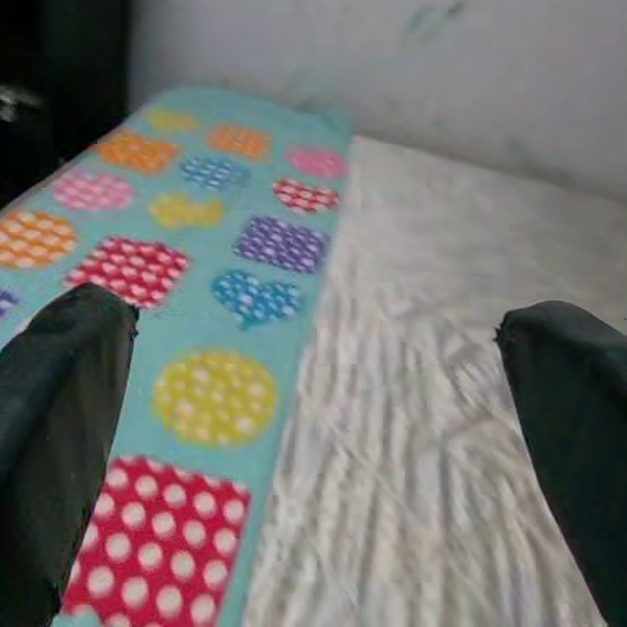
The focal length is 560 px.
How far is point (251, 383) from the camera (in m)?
0.612
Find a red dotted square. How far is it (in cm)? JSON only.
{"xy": [140, 270], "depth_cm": 74.2}
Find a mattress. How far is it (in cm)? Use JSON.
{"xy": [408, 516], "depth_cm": 51.7}
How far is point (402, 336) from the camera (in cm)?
73.1
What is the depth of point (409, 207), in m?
1.048
